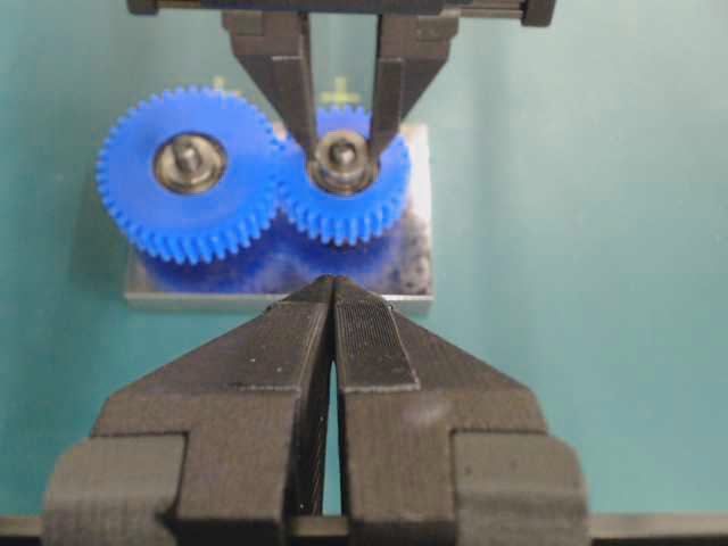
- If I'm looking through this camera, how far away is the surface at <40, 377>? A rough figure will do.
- Approx. 314 mm.
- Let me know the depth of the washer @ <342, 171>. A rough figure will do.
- Approx. 290 mm.
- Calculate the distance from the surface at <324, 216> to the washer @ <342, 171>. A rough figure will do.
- Approx. 20 mm.
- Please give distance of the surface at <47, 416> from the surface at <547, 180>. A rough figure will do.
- Approx. 255 mm.
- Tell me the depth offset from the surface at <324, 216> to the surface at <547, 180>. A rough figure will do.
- Approx. 68 mm.
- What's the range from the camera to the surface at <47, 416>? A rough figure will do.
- Approx. 306 mm.
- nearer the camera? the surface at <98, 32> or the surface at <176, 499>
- The surface at <176, 499>.
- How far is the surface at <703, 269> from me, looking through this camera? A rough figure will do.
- Approx. 337 mm.
